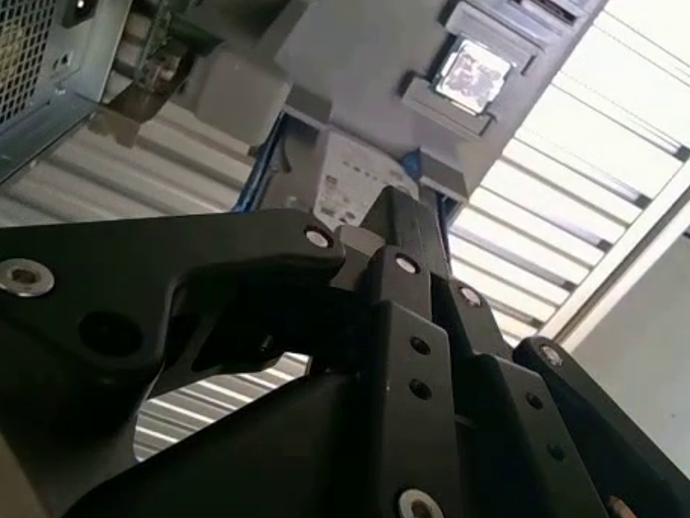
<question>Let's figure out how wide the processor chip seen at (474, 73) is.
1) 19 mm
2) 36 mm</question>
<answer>2)</answer>
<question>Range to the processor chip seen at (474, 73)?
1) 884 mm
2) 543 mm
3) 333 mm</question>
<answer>3)</answer>
